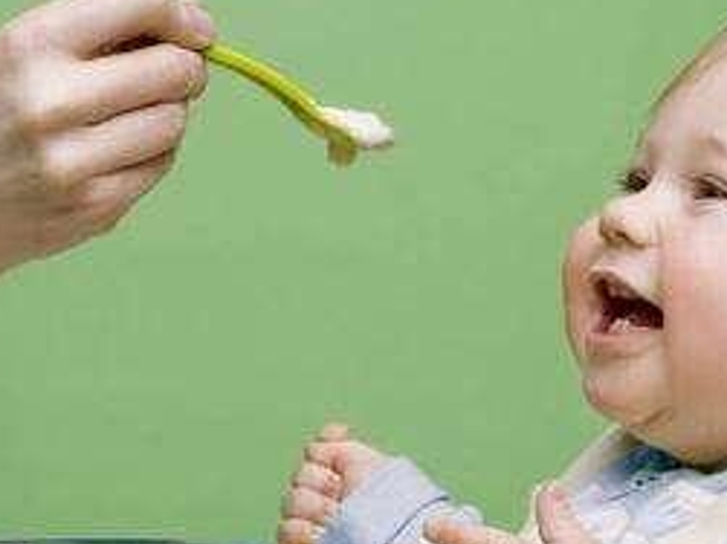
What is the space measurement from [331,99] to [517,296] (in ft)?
0.60

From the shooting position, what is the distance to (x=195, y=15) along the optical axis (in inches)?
34.6

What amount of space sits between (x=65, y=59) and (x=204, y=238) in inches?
27.1

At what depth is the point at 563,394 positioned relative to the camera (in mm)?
1536

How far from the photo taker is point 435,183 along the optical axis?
4.98ft

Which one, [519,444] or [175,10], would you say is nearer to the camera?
[175,10]

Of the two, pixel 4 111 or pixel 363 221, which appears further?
pixel 363 221

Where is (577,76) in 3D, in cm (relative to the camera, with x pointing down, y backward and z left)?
(-13, -153, -15)

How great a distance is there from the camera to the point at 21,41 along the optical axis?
0.82m

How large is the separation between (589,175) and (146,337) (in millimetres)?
320

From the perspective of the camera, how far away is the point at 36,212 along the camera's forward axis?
0.83 m

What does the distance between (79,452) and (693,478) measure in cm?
64

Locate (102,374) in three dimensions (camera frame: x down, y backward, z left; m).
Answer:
(0.07, -1.51, 0.18)

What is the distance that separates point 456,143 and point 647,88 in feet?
0.45

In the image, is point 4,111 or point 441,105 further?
point 441,105

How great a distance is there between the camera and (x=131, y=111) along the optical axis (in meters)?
0.85

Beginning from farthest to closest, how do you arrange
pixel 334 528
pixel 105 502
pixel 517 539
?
pixel 105 502 → pixel 334 528 → pixel 517 539

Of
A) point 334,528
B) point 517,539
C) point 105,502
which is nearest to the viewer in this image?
point 517,539

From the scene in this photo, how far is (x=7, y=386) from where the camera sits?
1.51m

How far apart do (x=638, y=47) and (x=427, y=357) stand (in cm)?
26

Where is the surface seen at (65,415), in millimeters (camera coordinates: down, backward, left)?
(97, -1505, 201)

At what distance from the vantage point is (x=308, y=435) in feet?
5.01

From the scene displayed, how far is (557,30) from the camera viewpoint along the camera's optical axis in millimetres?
1526
